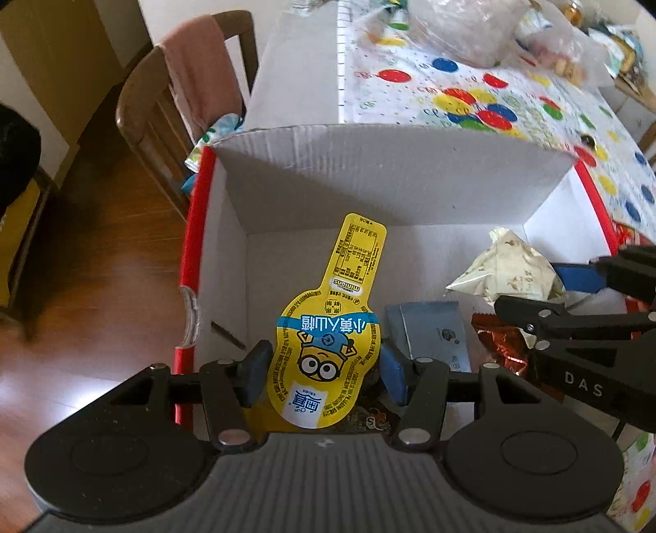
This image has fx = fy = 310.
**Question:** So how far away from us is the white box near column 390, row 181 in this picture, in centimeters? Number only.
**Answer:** 19.8

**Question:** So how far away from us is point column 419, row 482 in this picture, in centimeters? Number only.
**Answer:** 4.5

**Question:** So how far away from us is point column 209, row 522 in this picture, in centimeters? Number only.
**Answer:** 3.5

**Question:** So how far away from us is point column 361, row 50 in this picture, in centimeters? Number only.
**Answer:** 35.7

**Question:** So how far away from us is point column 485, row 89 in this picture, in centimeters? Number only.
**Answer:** 34.3

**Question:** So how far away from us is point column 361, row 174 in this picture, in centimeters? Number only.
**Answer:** 19.2

